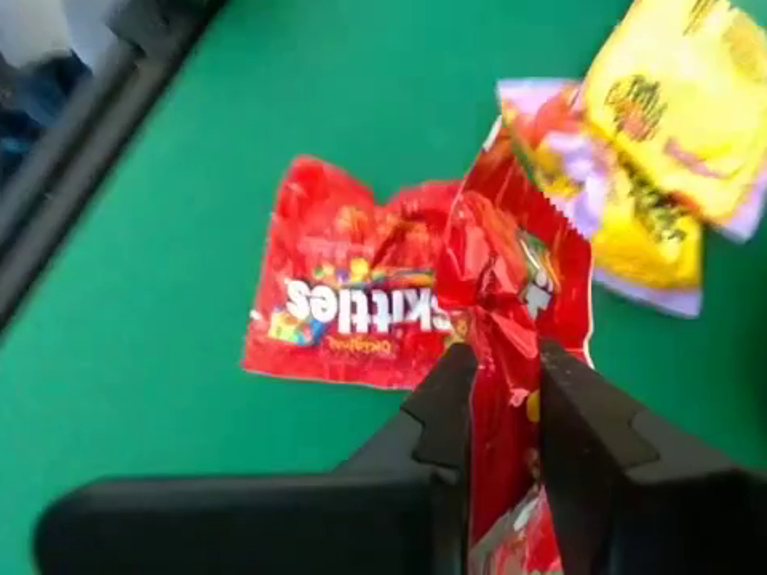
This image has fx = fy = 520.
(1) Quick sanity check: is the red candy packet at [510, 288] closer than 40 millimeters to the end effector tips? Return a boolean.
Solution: true
